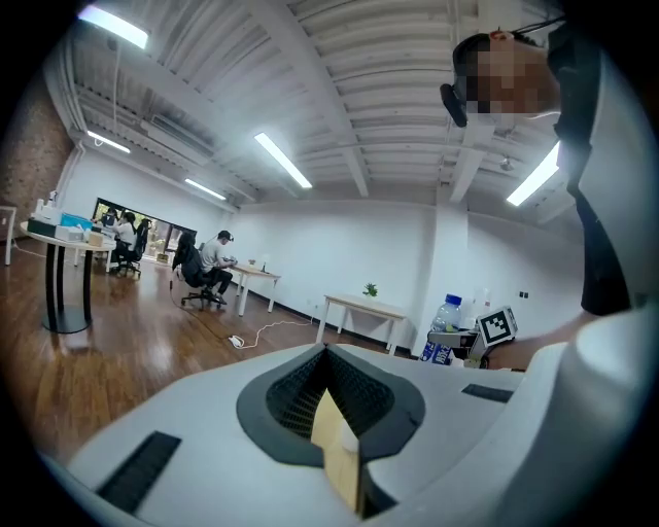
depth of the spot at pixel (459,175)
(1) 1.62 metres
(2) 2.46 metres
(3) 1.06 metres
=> 1
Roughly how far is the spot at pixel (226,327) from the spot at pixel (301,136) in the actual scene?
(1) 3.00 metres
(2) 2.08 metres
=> 1
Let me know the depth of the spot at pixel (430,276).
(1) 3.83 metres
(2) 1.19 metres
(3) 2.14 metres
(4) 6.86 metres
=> 3
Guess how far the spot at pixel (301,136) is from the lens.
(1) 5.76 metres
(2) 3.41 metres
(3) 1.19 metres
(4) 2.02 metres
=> 4
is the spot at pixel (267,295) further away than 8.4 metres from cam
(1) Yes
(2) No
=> 2
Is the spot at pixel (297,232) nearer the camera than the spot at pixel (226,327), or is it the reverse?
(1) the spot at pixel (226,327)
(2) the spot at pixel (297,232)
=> 1
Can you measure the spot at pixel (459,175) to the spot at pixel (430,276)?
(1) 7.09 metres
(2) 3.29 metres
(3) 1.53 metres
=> 3
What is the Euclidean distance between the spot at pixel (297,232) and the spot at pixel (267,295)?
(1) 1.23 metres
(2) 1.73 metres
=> 2
